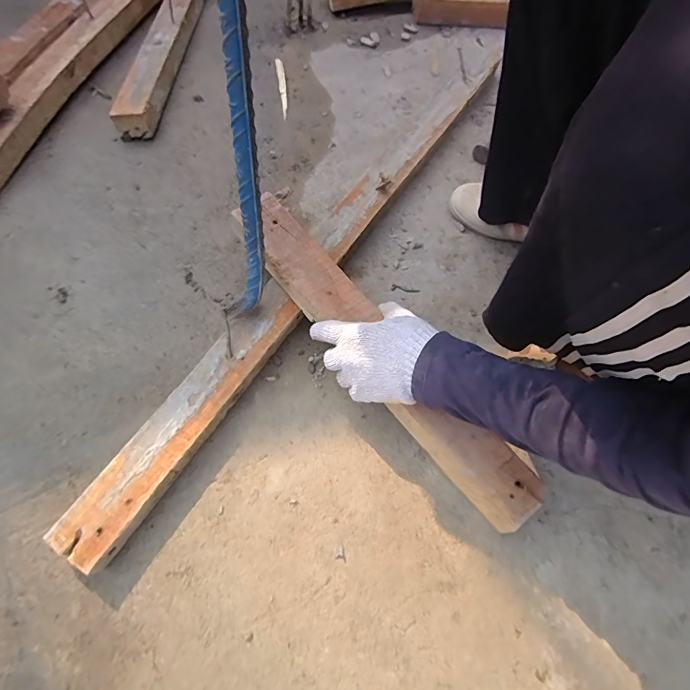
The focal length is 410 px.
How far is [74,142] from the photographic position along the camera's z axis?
0.668 m

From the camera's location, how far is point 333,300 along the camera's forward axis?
47.1cm

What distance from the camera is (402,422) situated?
0.448 meters

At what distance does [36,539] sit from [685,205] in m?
0.576

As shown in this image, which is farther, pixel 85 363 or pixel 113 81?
pixel 113 81

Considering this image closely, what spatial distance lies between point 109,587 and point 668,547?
58.0cm

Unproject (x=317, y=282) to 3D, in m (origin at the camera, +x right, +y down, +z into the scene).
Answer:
(-0.032, -0.073, 0.478)

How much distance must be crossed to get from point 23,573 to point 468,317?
1.892ft

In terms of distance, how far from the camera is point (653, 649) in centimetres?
39.3

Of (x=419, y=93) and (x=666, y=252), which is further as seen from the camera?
(x=419, y=93)

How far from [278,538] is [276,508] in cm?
2.9

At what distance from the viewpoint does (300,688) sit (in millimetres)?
369

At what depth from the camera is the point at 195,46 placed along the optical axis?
78.4 cm

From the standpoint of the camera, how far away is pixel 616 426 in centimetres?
29.1

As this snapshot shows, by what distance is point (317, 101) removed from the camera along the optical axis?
2.391 ft

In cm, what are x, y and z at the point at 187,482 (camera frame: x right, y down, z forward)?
(-17.3, 15.1, 44.6)

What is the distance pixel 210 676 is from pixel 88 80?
91.4cm

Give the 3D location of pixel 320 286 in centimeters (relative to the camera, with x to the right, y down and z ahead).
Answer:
(-2.9, -6.8, 47.6)

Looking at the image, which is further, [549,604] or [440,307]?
[440,307]

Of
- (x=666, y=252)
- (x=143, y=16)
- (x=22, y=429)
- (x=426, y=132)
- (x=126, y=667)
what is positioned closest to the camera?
(x=666, y=252)

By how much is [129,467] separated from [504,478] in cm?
38.4

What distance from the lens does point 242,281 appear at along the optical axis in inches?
22.26

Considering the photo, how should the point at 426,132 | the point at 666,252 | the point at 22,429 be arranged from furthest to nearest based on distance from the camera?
the point at 426,132 → the point at 22,429 → the point at 666,252
